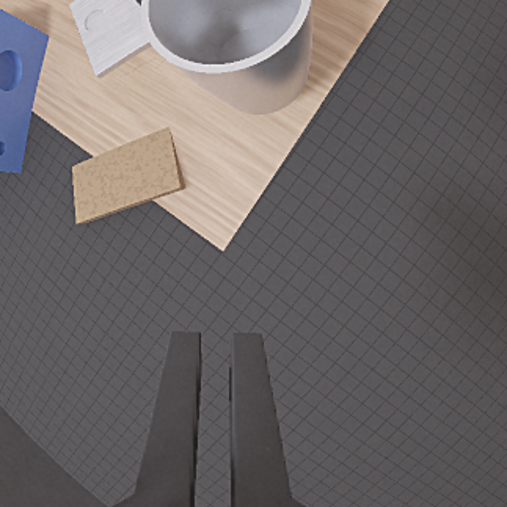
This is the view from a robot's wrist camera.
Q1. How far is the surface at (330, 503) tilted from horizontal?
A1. 0 degrees.

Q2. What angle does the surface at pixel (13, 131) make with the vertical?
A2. 0 degrees.

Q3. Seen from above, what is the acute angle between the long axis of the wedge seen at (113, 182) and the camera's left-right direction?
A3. 16 degrees.

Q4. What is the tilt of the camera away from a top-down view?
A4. 12 degrees.

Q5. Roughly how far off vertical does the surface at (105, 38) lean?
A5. 89 degrees.

